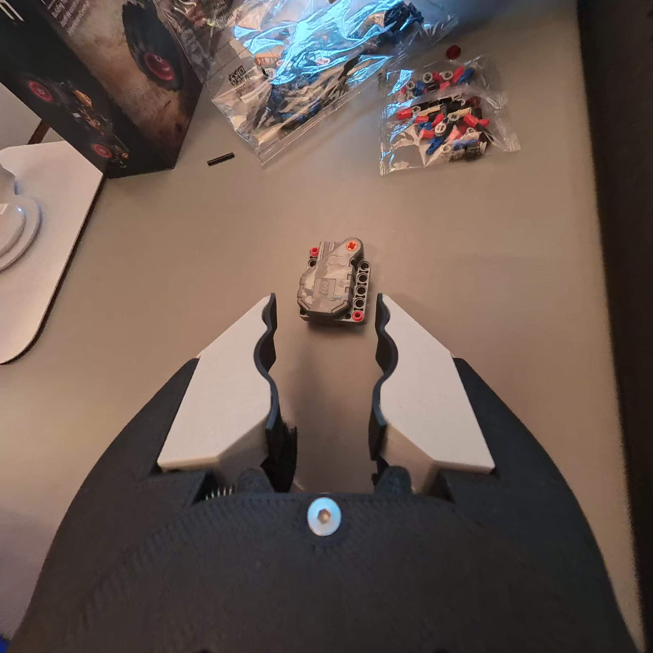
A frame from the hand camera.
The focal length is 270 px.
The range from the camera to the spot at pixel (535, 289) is 158 mm.
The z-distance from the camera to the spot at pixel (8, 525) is 173 mm.
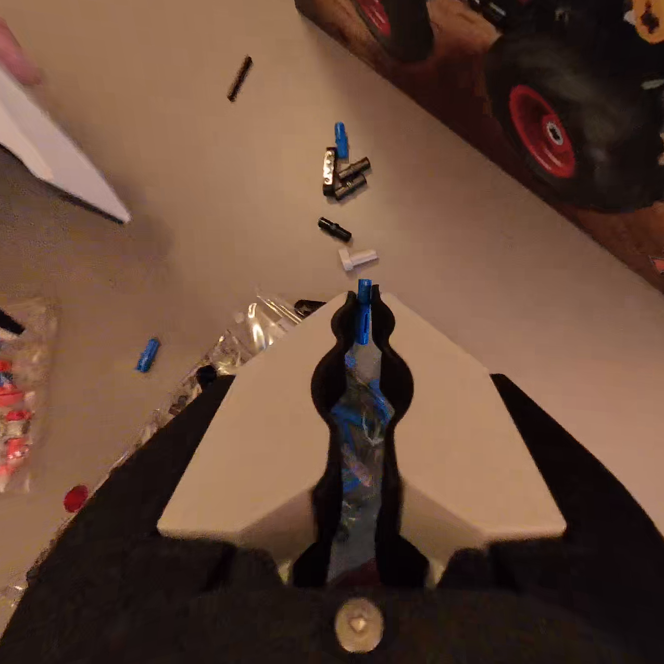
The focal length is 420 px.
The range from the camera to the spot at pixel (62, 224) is 228 mm.
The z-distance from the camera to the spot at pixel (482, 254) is 177 mm.
